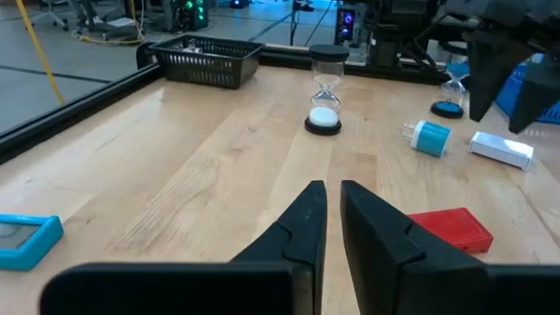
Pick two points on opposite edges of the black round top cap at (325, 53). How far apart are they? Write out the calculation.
True size: about 4.3 cm
Edge pixels: (309, 53), (348, 53)
Size in pixels = 348 - 309 = 39 px
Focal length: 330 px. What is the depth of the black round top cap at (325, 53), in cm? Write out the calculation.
Depth = focal length * true size / size in pixels = 330 * 4.3 / 39 = 36.4 cm
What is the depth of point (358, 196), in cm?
9.2
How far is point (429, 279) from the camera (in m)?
0.049
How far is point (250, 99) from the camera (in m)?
0.488
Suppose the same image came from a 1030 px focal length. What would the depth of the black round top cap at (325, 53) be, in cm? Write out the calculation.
Depth = focal length * true size / size in pixels = 1030 * 4.3 / 39 = 113.6 cm
